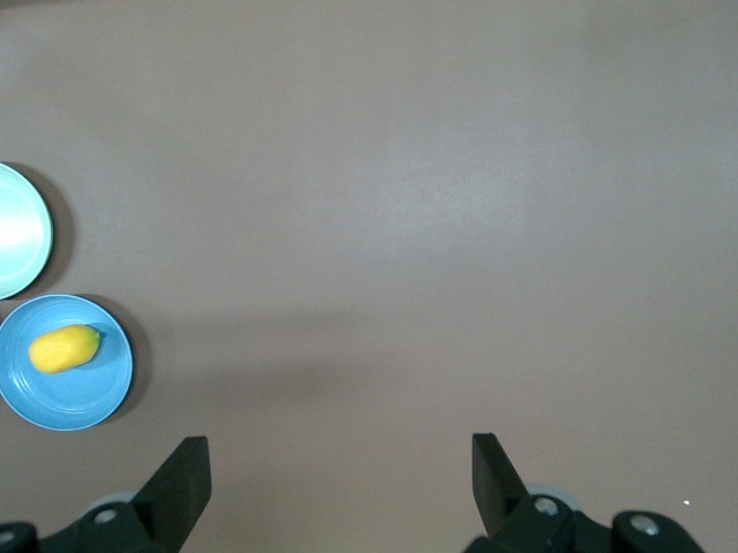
- Give the depth of the lemon near <62, 347> relative to the camera. Report lengths in cm. Format: JSON
- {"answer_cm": 58.7}
- camera to pixel <156, 439> distance pls
Report lengths in cm. Format: JSON
- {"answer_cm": 66.9}
- closer one? pixel <189, 522> / pixel <567, 95>
Format: JSON
- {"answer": "pixel <189, 522>"}
- What distance separates the blue plate near <84, 398> from the camera? Report lengths in cm. Format: JSON
- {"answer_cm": 65.5}
